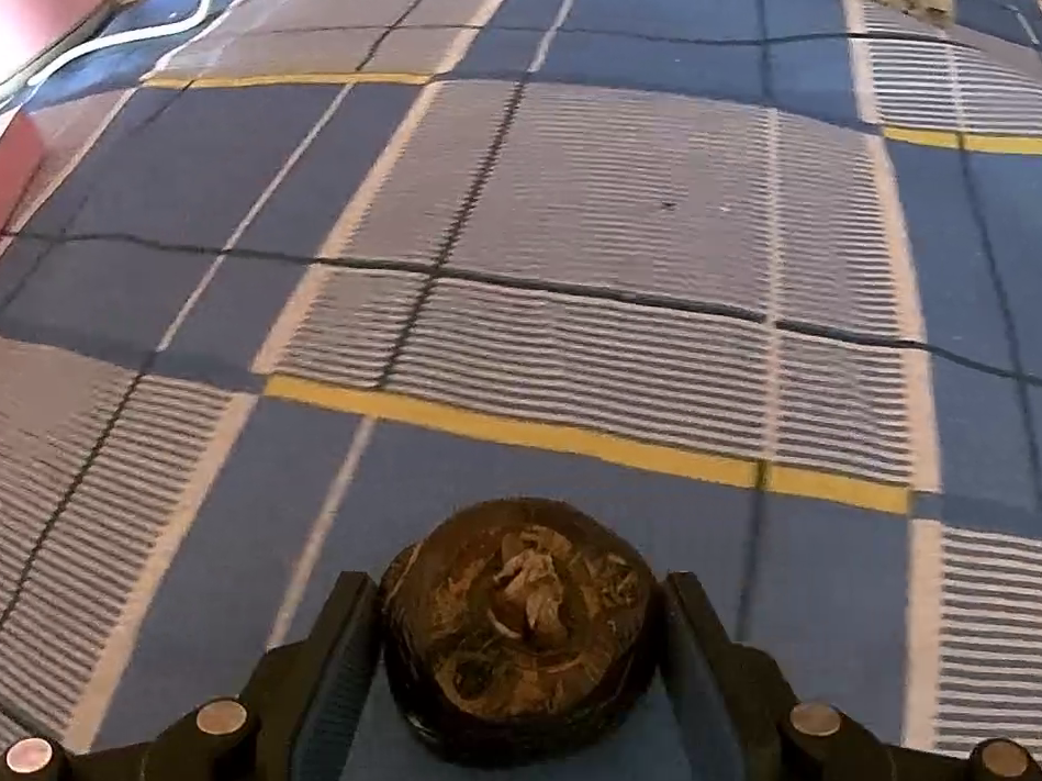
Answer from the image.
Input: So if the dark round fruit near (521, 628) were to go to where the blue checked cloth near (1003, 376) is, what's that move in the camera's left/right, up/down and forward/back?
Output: Right by 13.4 cm / up by 4.2 cm / forward by 5.4 cm
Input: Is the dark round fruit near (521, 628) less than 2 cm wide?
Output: No
